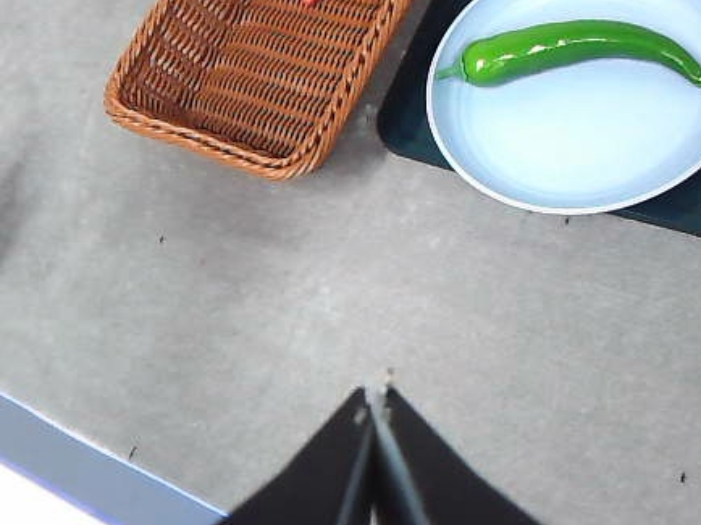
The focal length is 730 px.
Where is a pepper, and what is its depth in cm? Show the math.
Location: (577, 47)
Opposite edges: (462, 53), (688, 53)
Size in pixels = 688 - 462 = 226 px
Physical size ≈ 14.2 cm
Distance from the camera = focal length · physical size / size in pixels = 730 · 14.2 / 226 = 45.9 cm
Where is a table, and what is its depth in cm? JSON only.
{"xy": [574, 364], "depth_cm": 43.5}
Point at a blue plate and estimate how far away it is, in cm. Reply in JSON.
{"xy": [604, 165], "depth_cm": 46.7}
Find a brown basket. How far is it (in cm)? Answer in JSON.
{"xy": [233, 91], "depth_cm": 57.3}
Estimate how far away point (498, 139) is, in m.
0.496
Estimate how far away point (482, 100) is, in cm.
50.8
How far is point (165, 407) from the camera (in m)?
0.507
